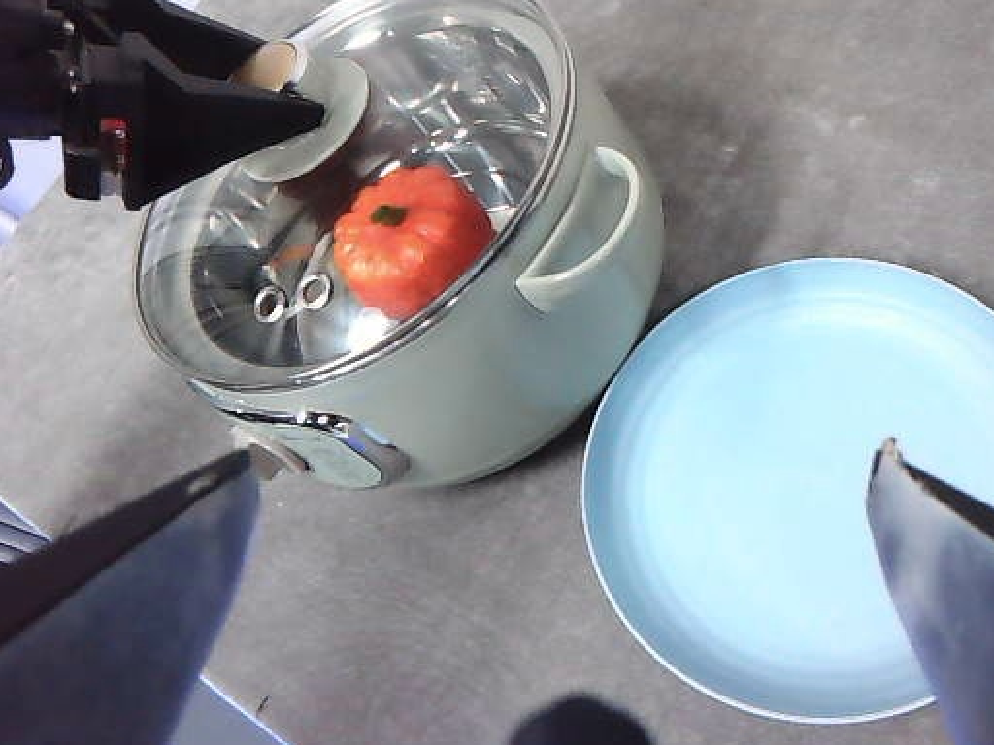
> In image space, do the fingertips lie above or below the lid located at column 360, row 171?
In the photo, the fingertips are below the lid located at column 360, row 171.
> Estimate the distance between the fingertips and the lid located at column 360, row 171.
The fingertips are 0.395 m from the lid located at column 360, row 171.
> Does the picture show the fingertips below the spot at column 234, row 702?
No.
